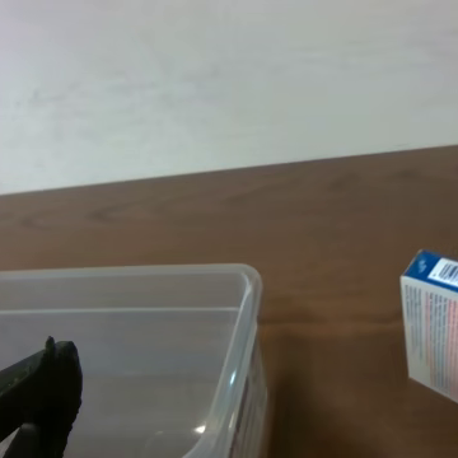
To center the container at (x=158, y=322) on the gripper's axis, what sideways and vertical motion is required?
left by 9 cm, down by 11 cm
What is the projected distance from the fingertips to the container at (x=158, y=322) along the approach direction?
16 cm
